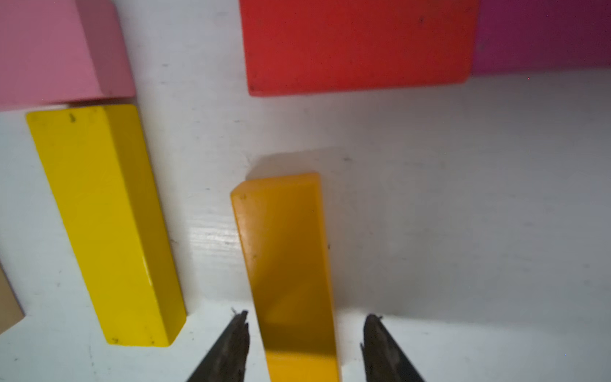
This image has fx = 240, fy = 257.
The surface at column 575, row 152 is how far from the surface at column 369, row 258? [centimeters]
7.4 centimeters.

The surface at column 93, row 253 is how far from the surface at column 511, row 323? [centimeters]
16.6 centimeters.

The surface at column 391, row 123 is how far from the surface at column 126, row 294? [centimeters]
11.4 centimeters.

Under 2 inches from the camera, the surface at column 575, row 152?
No.

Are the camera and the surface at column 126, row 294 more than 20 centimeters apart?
No.

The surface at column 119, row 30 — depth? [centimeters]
7.7 centimeters.

